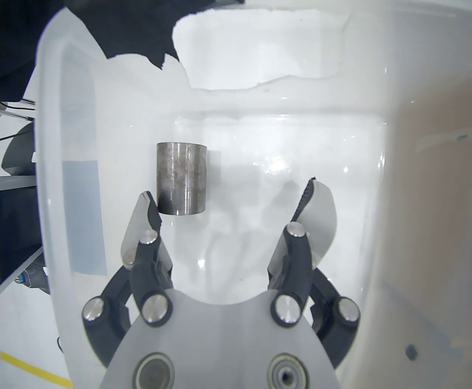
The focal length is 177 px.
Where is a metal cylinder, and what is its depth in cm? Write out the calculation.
Location: (182, 179)
Edges: (181, 216), (182, 142)
Span in the image = √((182 − 181)² + (216 − 142)²) = 74 px
Physical span ≈ 5.0 cm
Distance from the camera = focal length × physical span ÷ span in the image = 177 × 5.0 ÷ 74 = 12.0 cm
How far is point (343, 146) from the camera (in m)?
0.13
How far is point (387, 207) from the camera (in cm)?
12.5
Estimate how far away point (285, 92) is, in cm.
13.6
